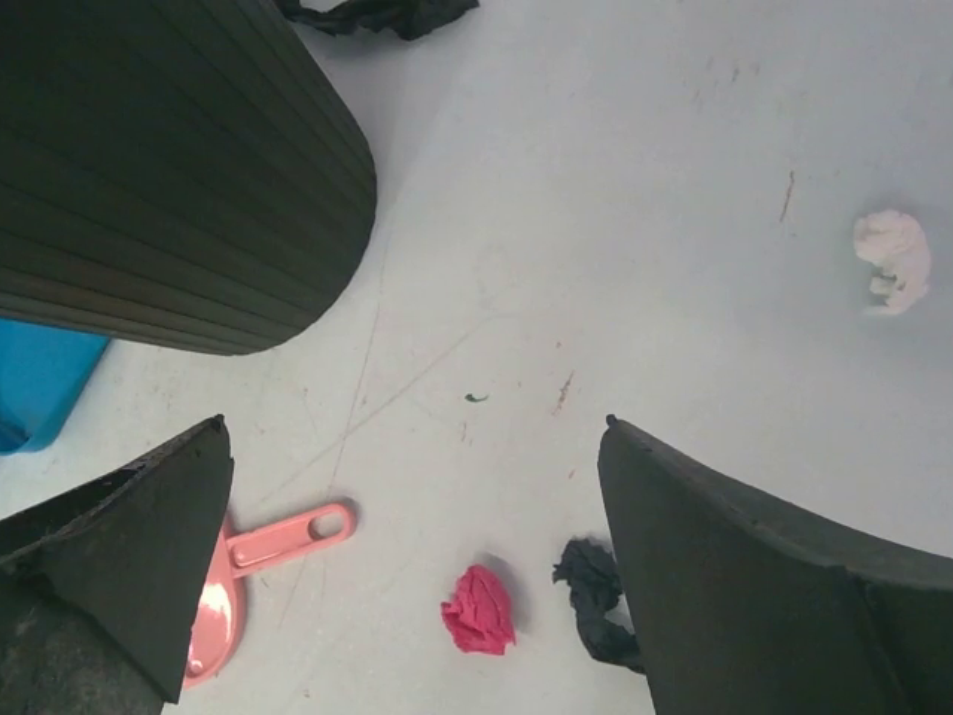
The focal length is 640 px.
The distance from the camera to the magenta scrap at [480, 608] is 30 cm.
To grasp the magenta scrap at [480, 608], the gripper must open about 4 cm.
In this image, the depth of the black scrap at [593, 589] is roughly 30 cm.
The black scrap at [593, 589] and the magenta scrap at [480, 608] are 5 cm apart.
